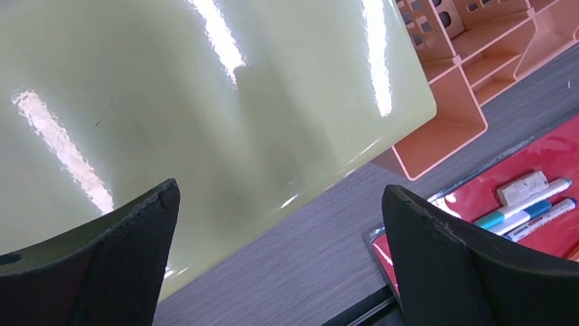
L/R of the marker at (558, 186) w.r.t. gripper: Right
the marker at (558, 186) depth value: 42.1 cm
